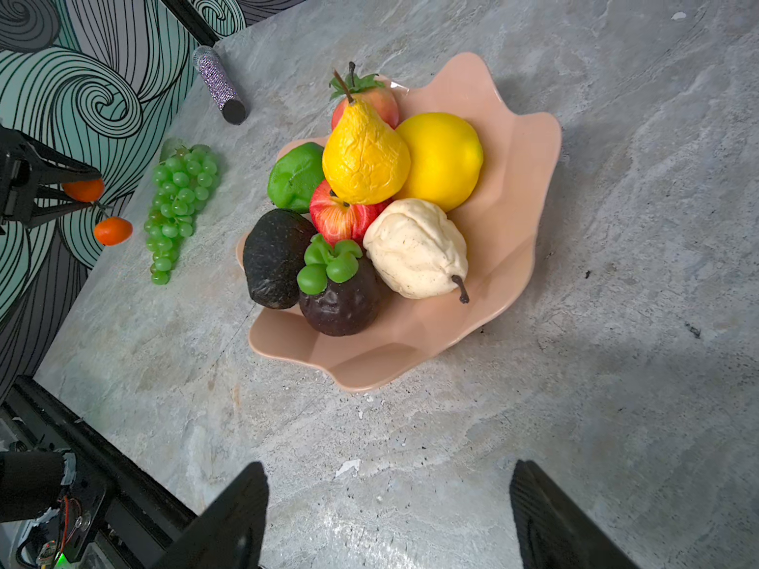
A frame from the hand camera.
<question>Tell me the sideways offset of the yellow pear at [366, 156] relative to the end effector.</question>
<answer>Around 10 mm to the left.</answer>
<question>how far in front of the tool tip is the apple at [340, 219], along the approach</question>
<answer>It's 178 mm.</answer>
<question>what is distance of the fruit bowl at [415, 328] to the camera</question>
<answer>I'd estimate 229 mm.</answer>
